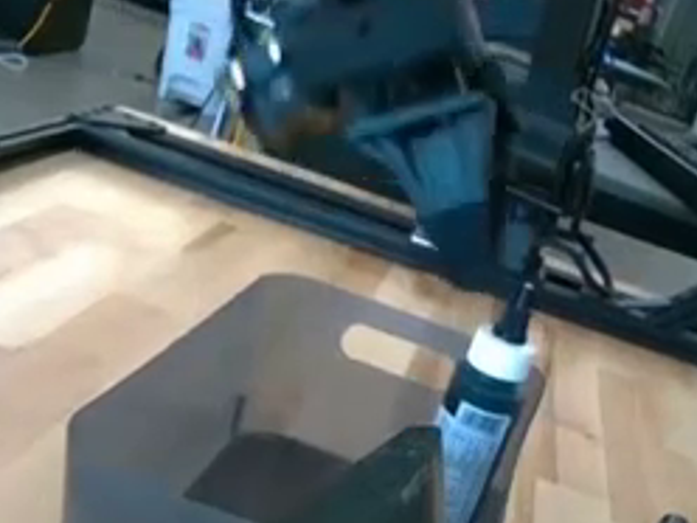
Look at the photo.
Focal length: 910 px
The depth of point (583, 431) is 49.9 cm.
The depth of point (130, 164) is 70.0 cm.
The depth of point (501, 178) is 37.2 cm.
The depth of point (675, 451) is 50.8 cm.
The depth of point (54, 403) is 40.5 cm.
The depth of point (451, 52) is 34.2 cm.
